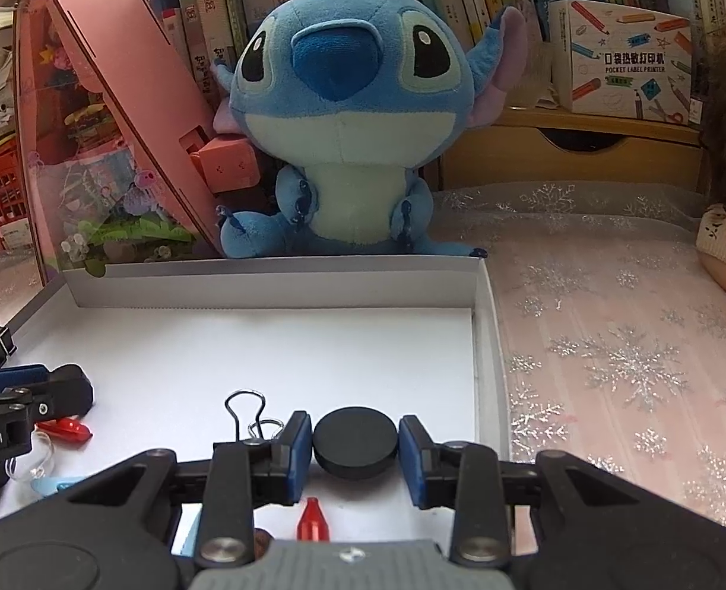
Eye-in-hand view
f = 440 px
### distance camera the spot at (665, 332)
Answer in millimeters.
About 211 millimeters.

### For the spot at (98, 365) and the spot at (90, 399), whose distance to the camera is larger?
The spot at (98, 365).

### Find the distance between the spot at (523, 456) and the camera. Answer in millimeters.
About 165 millimeters.

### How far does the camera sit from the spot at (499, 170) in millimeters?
About 326 millimeters.

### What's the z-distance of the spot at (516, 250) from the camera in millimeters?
About 289 millimeters.

